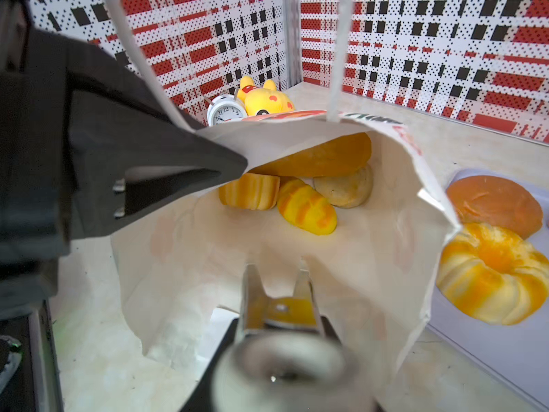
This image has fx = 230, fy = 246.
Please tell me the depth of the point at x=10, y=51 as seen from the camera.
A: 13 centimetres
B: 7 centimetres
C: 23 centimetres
B

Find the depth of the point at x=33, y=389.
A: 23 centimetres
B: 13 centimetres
A

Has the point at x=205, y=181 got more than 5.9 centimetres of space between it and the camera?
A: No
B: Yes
B

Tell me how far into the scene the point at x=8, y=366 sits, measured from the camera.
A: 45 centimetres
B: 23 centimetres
B

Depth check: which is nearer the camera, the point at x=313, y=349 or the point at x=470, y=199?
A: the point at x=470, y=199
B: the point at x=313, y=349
B

